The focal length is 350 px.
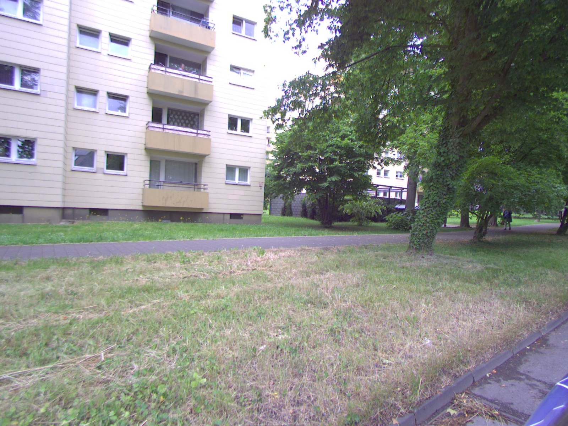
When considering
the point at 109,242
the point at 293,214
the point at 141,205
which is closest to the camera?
the point at 109,242

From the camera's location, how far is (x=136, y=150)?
1684 cm

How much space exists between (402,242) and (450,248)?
4.91 ft

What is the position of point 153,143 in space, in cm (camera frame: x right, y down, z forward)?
(-612, -311, 1645)

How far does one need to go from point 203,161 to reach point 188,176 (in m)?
1.43

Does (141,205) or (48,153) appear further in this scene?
(141,205)

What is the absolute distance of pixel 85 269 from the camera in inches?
219

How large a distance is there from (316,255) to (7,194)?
1233 centimetres

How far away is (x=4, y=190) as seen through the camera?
43.6 ft

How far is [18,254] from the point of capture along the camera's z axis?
21.9 feet

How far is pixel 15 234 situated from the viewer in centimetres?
973

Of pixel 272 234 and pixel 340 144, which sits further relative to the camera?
pixel 340 144

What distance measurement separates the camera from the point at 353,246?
408 inches

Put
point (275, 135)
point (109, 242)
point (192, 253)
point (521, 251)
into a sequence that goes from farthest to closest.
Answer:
point (275, 135)
point (521, 251)
point (109, 242)
point (192, 253)

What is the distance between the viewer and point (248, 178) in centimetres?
1980

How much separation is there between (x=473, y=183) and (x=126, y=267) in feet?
33.1

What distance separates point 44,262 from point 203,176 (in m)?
12.8

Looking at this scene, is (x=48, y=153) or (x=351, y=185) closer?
(x=48, y=153)

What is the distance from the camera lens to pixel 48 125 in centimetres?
1387

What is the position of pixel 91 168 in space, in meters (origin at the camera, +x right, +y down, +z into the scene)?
(-8.75, -1.97, 16.02)

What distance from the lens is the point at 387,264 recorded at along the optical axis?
7.07 metres

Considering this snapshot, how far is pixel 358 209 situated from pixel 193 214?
10238 mm

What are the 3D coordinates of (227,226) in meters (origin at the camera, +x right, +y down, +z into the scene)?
(-2.58, 0.58, 16.01)
